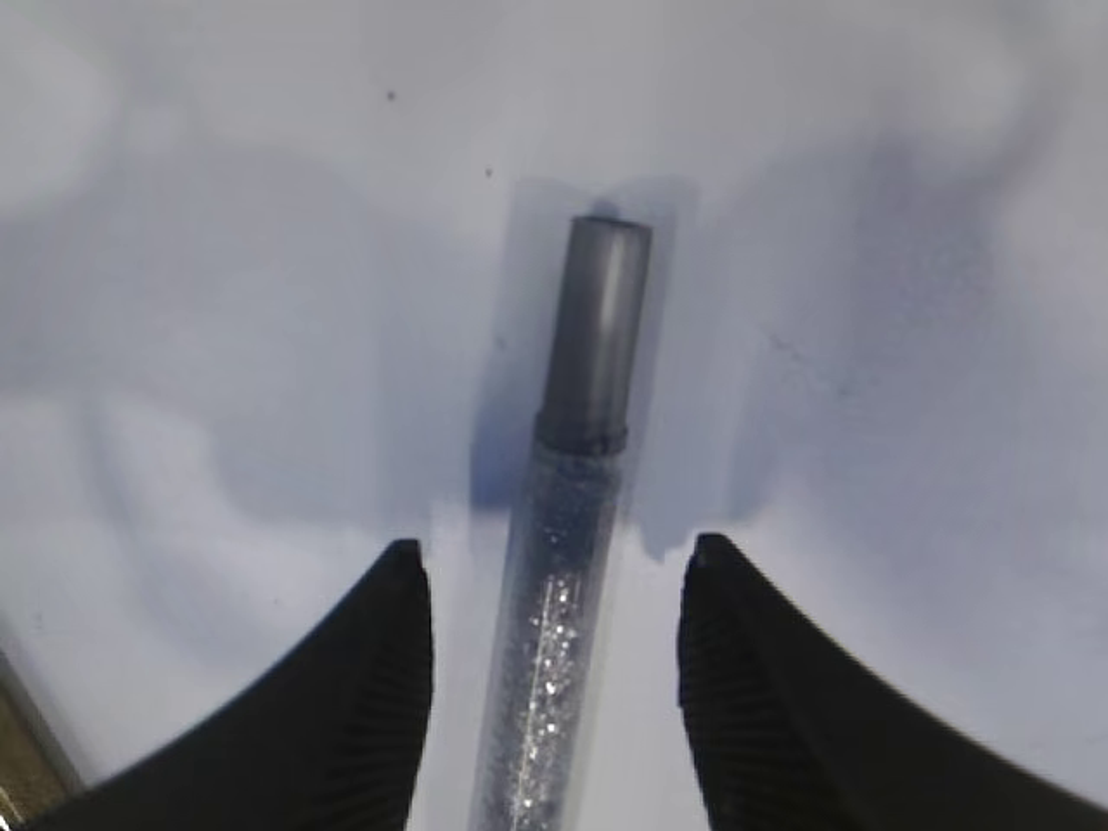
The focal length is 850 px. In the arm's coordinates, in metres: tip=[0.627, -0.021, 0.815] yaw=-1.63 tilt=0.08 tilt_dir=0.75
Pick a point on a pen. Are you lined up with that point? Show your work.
Pen: at (565, 573)
Going straight down, the gripper lands at: (551, 535)
Error right in the picture ≈ 0.002 m
Error up in the picture ≈ -0.007 m
Picture right, in the arm's axes = (cos(yaw), sin(yaw)) = (cos(-1.63), sin(-1.63)) = (-0.059, -0.998)
Picture up, in the arm's axes = (-sin(yaw), cos(yaw)) = (0.998, -0.059)
Move = error right × picture right + error up × picture up = 0.002 × (-0.059, -0.998) + (-0.007) × (0.998, -0.059) = (-0.007, -0.002) m
Goal = tip + move = (0.627, -0.021) + (-0.007, -0.002) = (0.620, -0.023) m
Length of the move = √((-0.007)² + (-0.002)²) = 0.007 m
Lined up (within 0.02 m)? 0.007 < 0.02, so yes
